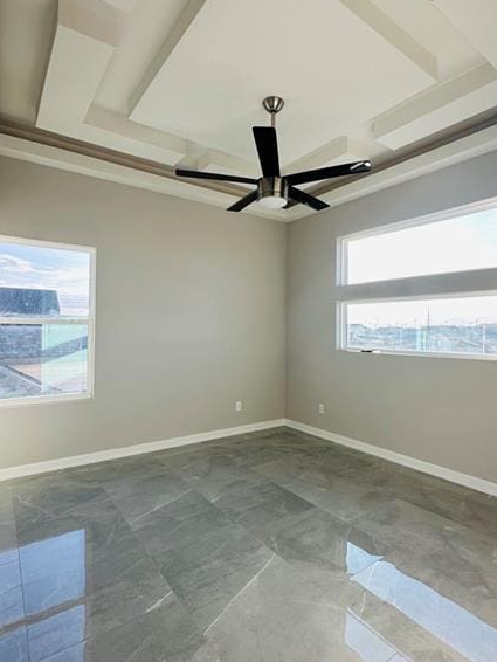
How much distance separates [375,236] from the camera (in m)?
4.34

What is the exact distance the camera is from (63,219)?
383 cm

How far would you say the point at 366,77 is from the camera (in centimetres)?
245

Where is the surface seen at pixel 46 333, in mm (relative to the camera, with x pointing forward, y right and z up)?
(3835, -2001, -25)

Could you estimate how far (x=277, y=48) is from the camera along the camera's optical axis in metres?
2.20

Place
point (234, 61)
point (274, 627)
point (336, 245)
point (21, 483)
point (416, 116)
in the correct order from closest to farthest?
point (274, 627), point (234, 61), point (416, 116), point (21, 483), point (336, 245)

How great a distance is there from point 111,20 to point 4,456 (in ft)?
11.7

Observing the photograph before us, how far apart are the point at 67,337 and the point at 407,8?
3828 mm

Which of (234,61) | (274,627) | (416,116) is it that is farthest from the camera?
(416,116)

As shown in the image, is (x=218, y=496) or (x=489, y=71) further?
(x=218, y=496)

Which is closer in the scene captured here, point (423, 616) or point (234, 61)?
point (423, 616)

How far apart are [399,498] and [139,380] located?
9.45ft

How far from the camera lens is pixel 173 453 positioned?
4279 mm

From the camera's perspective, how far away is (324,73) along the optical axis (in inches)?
95.4

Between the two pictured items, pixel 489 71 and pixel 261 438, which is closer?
pixel 489 71

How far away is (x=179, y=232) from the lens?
452 cm

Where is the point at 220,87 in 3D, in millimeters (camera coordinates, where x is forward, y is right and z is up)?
(2607, -191, 1705)

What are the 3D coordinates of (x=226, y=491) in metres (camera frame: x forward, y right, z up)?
(3.28, -0.18, -1.38)

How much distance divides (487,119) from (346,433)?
11.3ft

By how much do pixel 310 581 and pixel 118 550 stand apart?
1222mm

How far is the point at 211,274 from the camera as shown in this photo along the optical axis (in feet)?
15.7

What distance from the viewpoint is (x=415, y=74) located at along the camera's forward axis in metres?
2.39

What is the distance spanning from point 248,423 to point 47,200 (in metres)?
3.49
